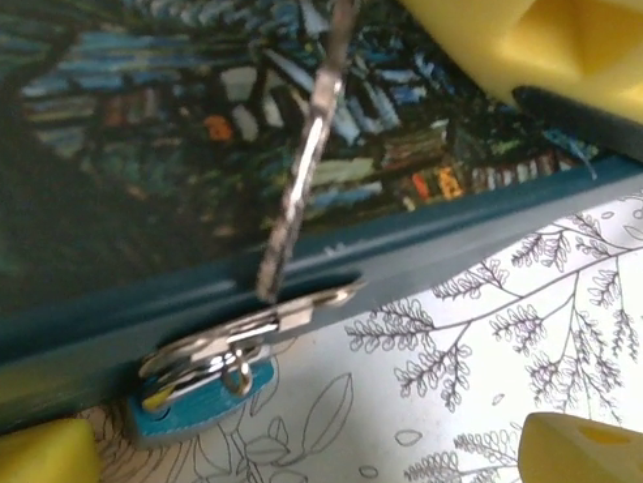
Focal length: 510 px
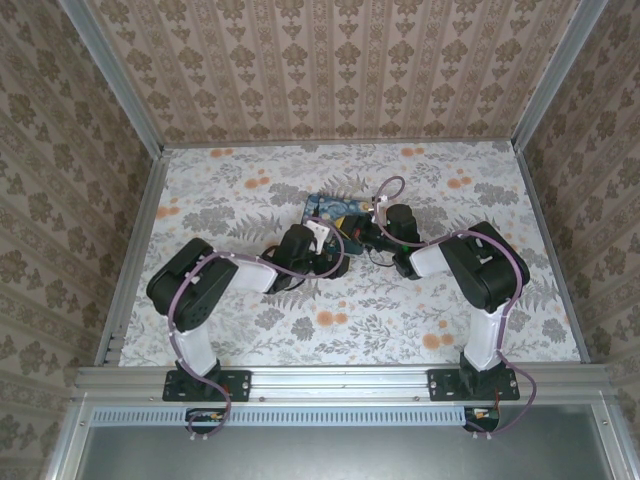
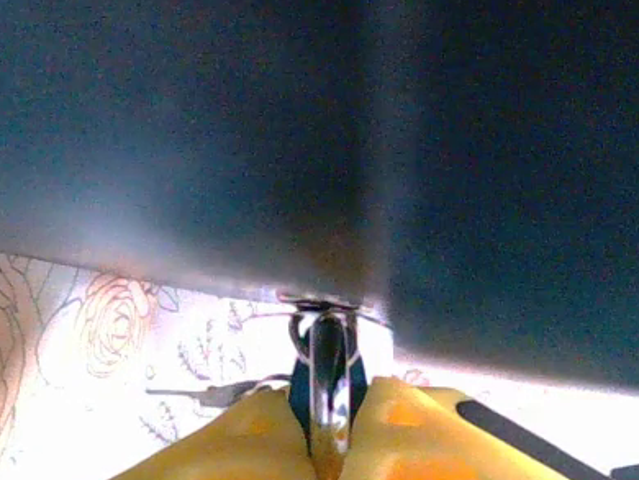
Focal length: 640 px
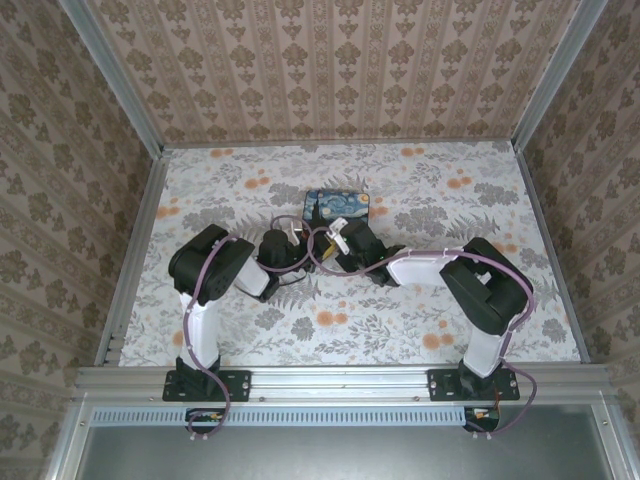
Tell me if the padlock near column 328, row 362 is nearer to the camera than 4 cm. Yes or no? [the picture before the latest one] no
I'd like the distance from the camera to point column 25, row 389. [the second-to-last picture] Estimated at 9.6 cm.
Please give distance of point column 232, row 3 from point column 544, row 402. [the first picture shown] It's about 13.0 cm.
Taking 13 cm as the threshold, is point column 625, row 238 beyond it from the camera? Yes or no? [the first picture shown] yes
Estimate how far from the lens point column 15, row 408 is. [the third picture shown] The depth is 9.5 cm.
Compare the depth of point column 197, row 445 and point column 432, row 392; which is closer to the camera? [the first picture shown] Point column 197, row 445 sits closer.
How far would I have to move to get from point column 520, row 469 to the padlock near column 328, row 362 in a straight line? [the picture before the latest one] Looks like 2.7 cm.
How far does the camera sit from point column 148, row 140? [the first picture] About 4.4 cm.
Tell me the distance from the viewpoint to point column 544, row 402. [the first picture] 13.8 cm, roughly.
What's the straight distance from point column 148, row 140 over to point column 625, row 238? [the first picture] Roughly 17.9 cm in a straight line.
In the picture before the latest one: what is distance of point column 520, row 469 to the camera It's roughly 7.1 cm from the lens.
